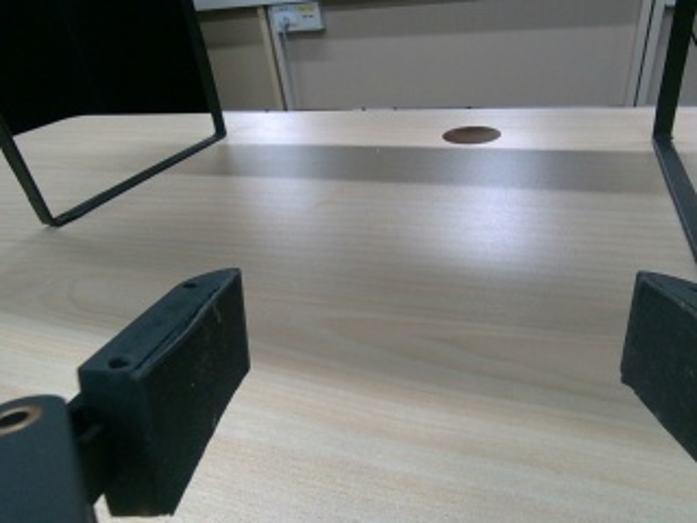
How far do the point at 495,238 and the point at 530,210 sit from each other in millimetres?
42

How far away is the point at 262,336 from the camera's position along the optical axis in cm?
20.8

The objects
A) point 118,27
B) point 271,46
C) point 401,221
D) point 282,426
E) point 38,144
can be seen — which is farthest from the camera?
point 271,46

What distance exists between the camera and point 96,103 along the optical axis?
132.3 centimetres

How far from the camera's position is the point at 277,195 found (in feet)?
1.124

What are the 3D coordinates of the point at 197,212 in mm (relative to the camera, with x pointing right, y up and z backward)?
(-103, 34, -335)

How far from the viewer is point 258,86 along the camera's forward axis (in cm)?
182.6

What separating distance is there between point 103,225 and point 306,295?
18.4cm

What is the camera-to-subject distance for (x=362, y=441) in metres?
0.158

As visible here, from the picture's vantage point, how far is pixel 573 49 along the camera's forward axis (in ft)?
4.104

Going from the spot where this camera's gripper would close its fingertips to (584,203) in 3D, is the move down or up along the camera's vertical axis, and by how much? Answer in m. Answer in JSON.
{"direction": "up", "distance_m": 0.042}

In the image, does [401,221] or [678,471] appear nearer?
[678,471]

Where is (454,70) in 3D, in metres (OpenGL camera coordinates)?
(0.322, 0.580, -1.417)

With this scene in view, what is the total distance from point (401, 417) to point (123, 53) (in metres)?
1.444

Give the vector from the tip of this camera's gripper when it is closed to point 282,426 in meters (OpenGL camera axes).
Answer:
(-0.042, -0.051, -0.058)

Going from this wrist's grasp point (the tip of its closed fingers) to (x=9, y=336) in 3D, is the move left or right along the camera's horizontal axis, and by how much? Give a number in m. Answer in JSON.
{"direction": "left", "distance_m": 0.178}

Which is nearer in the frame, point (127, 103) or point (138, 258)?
point (138, 258)

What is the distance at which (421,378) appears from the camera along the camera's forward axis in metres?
0.178

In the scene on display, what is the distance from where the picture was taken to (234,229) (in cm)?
30.4

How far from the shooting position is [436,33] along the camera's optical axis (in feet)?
4.548

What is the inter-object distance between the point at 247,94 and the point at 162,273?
5.764 feet

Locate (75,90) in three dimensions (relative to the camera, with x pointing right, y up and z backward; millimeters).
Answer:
(-703, 443, -1286)

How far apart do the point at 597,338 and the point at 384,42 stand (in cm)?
148.7

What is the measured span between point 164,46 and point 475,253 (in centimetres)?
141.9

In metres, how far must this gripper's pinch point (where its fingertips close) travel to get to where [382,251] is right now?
0.149

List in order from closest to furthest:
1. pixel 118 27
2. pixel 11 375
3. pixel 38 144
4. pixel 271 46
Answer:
pixel 11 375
pixel 38 144
pixel 118 27
pixel 271 46

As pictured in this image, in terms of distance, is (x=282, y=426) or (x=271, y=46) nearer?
(x=282, y=426)
